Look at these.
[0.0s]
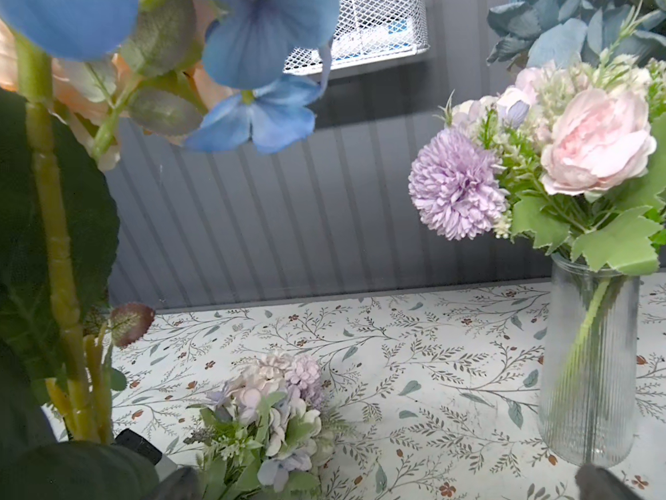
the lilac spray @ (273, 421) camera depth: 0.372 metres
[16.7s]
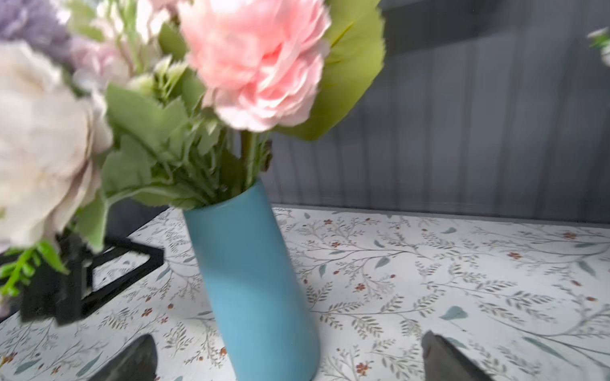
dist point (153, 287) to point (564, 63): 0.715 metres
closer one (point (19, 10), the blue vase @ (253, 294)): point (19, 10)
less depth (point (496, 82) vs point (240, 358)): point (240, 358)
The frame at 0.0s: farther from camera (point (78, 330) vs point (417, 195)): point (417, 195)
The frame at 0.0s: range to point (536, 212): 0.218 metres
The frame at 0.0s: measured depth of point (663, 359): 0.392 metres
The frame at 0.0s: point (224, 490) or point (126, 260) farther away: point (126, 260)
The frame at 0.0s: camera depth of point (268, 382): 0.417 metres
